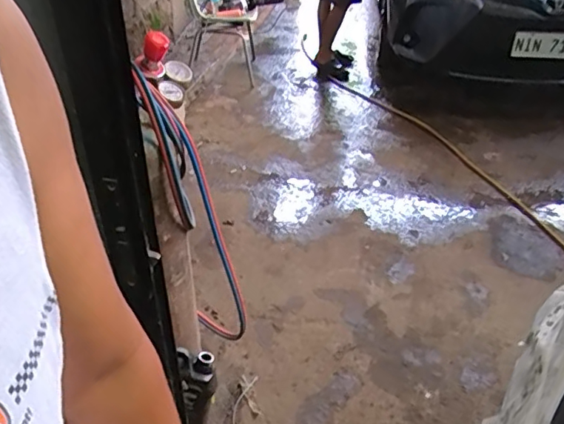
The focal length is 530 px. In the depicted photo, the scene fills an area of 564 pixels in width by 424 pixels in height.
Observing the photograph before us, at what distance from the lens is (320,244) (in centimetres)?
224.0

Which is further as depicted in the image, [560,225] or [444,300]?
[560,225]

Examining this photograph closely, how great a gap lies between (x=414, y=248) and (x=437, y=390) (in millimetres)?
696

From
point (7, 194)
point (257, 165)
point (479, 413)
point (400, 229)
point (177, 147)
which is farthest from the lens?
point (257, 165)

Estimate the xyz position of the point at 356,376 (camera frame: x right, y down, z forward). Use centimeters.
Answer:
(25.1, 55.3, 179.9)

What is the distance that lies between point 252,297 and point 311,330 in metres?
0.26

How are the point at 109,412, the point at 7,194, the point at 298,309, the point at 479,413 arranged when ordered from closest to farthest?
1. the point at 7,194
2. the point at 109,412
3. the point at 479,413
4. the point at 298,309

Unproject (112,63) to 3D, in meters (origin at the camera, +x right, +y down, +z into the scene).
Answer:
(-0.179, -0.157, 0.564)

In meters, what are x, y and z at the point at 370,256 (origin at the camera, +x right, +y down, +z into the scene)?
(0.368, 0.186, 2.221)

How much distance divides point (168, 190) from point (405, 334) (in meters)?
1.06

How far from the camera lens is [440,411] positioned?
165.4 cm

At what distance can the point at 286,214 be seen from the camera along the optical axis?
239.0 cm

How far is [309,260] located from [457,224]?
69.6 cm

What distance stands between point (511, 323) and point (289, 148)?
1.41m

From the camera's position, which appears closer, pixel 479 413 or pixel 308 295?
pixel 479 413

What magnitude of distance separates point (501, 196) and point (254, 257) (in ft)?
4.16

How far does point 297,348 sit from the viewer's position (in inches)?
73.06

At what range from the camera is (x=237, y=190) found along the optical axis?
2.60 meters

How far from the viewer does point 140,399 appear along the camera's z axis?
44.6 cm

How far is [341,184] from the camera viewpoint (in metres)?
2.60

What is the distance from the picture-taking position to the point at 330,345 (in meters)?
1.85

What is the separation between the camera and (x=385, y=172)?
269.2cm

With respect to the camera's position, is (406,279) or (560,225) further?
(560,225)
